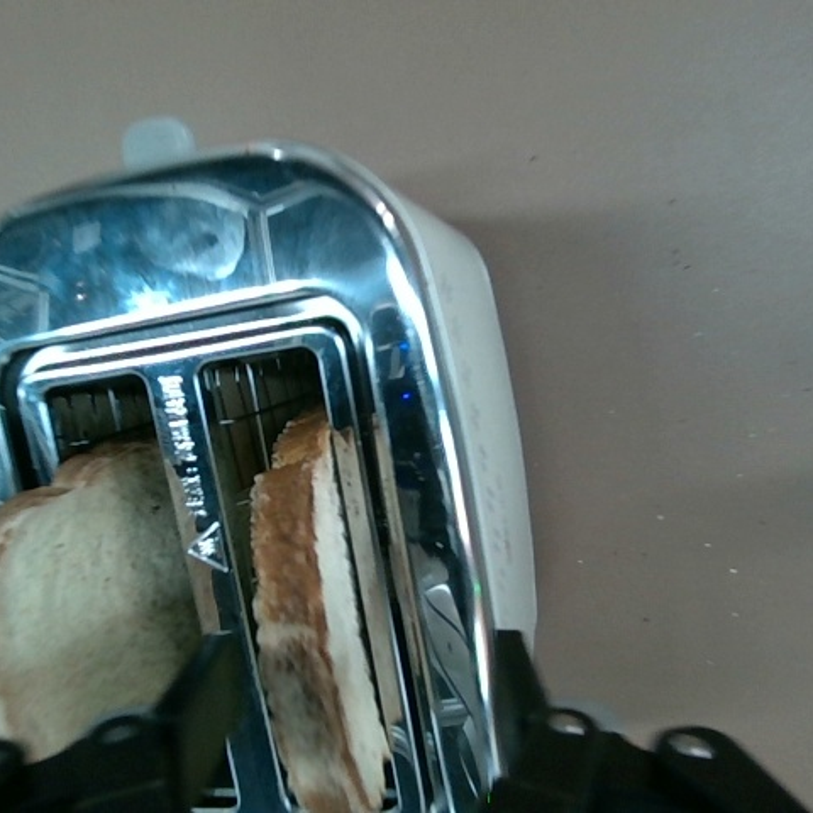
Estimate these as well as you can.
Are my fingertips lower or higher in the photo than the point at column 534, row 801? higher
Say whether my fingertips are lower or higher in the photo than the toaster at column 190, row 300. lower
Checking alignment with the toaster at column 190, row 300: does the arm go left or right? left
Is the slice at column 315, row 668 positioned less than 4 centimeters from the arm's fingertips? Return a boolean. true
